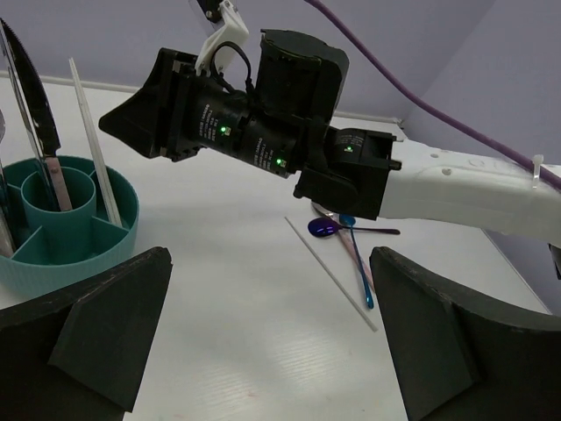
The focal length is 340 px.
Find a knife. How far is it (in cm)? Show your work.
Pixel: (26, 83)
Edge pixels: (22, 118), (50, 109)
Span in pixels = sqrt((50 - 22)^2 + (118 - 109)^2) = 29 px
Physical span ≈ 2.5 cm
Distance = focal length * physical span / span in pixels = 340 * 2.5 / 29 = 29.3 cm
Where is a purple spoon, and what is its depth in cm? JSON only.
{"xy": [322, 227], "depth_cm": 59.4}
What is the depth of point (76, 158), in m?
0.392
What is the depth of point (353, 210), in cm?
31.4
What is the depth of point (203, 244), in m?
0.495
